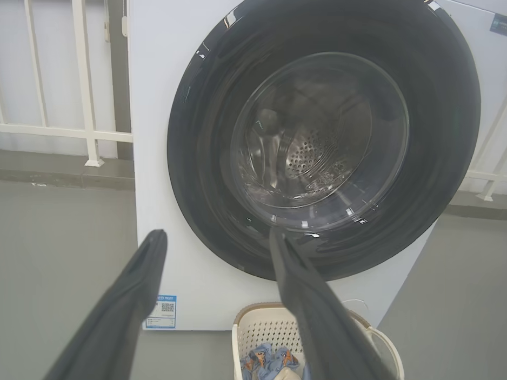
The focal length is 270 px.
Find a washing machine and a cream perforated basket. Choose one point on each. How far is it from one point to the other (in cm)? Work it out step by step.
Washing machine: pixel (315, 102), depth ≈ 42.7 cm
Cream perforated basket: pixel (265, 324), depth ≈ 54.9 cm
Difference in the image plane ≈ 42.6 cm
Depth difference = 54.9 - 42.7 = 12.2 cm
Total distance = sqrt(difference in the image plane^2 + depth difference^2) = sqrt(42.6^2 + 12.2^2) = 44.3 cm
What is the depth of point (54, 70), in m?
0.97
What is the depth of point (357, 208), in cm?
48.4
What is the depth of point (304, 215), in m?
0.51
